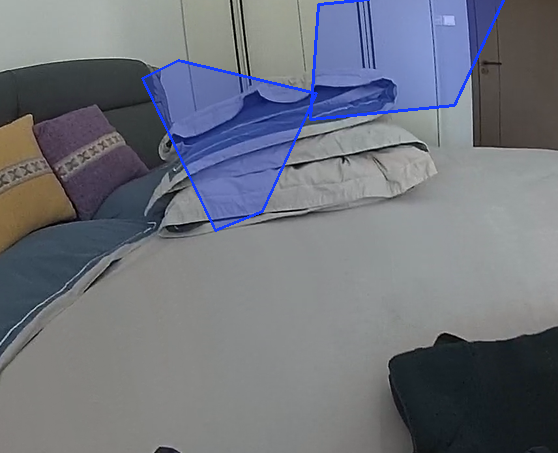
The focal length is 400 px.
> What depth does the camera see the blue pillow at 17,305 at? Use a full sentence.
The z-distance from the camera to the blue pillow at 17,305 is 684 mm.
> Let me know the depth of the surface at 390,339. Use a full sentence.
Relative to the camera, the surface at 390,339 sits at a depth of 447 mm.
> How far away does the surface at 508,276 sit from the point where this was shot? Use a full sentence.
The z-distance from the camera to the surface at 508,276 is 539 mm.
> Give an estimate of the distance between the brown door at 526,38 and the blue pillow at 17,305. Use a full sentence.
The segment joining the brown door at 526,38 and the blue pillow at 17,305 has a length of 3309 mm.
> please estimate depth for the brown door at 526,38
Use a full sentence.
Measured from the camera, the brown door at 526,38 is 2381 mm away.
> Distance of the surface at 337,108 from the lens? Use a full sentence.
Measured from the camera, the surface at 337,108 is 994 mm away.
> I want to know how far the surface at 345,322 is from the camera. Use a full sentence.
The distance from the camera to the surface at 345,322 is 500 mm.
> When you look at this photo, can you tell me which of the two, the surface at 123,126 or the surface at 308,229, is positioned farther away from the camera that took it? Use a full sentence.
Of the surface at 123,126 and the surface at 308,229, the camera is farther from the surface at 123,126.
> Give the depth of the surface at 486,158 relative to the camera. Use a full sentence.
The surface at 486,158 has a depth from the camera of 1353 mm.
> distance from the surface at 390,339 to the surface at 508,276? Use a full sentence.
A straight line from the surface at 390,339 to the surface at 508,276 would be 247 mm long.
